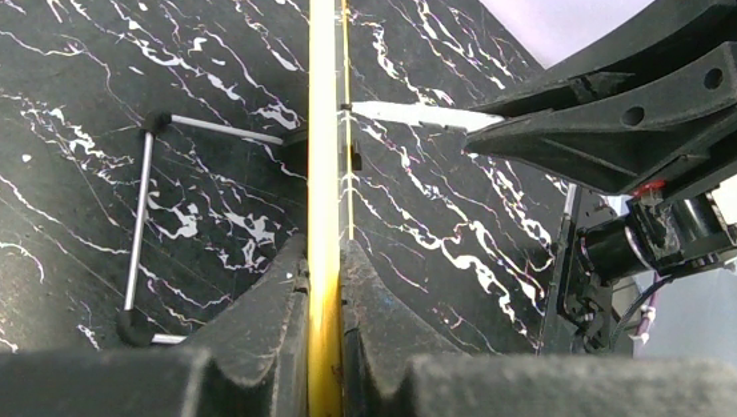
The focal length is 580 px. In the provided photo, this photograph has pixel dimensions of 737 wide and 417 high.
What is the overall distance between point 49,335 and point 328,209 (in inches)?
9.60

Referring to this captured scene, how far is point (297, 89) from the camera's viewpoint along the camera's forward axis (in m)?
0.48

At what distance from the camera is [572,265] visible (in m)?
0.61

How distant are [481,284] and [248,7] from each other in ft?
1.04

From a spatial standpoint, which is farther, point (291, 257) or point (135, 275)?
point (135, 275)

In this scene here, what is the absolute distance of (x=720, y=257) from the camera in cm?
53.4

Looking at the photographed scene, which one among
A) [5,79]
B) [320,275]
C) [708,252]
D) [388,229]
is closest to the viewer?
[320,275]

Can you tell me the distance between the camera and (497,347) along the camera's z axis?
0.51 metres

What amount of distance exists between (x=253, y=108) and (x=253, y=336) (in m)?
0.38

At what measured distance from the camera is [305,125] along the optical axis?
1.532 feet

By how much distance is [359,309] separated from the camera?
0.09 metres

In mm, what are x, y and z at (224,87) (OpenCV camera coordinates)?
(-110, -93, 430)

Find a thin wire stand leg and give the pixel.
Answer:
(141, 215)

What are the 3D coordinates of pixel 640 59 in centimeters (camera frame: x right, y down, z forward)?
(11.3, -6.2, 24.3)

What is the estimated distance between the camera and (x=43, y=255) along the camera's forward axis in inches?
12.08

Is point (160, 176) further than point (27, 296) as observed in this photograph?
Yes

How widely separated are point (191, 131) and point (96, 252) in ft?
0.37

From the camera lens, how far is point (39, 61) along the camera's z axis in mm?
346
